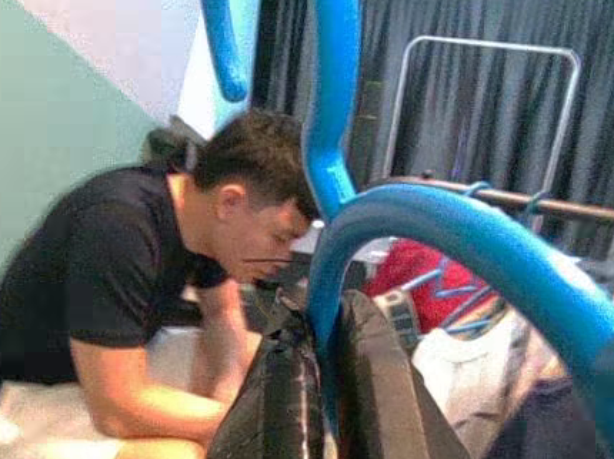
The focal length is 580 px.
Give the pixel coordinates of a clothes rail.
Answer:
(519,201)

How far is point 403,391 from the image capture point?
0.07 metres

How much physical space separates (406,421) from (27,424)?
905mm

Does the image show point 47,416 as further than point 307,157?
Yes

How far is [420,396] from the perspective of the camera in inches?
2.96

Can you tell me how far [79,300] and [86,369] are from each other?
3.90 inches

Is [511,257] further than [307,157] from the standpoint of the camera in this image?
No

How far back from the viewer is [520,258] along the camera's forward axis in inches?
2.49

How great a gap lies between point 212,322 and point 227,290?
0.216 ft

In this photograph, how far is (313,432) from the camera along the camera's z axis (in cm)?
6.9

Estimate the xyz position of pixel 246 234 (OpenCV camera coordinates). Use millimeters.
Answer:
(-95, 8, 897)

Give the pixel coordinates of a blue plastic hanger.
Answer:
(440, 237)

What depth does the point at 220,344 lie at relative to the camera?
3.322 ft

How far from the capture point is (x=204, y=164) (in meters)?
0.91

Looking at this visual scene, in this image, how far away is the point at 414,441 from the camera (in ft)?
0.22

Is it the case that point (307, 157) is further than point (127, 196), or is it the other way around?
point (127, 196)

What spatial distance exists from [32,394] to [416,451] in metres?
0.94

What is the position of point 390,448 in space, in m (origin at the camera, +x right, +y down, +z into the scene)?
(0.009, 0.025, 0.065)

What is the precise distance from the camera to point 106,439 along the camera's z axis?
0.78m
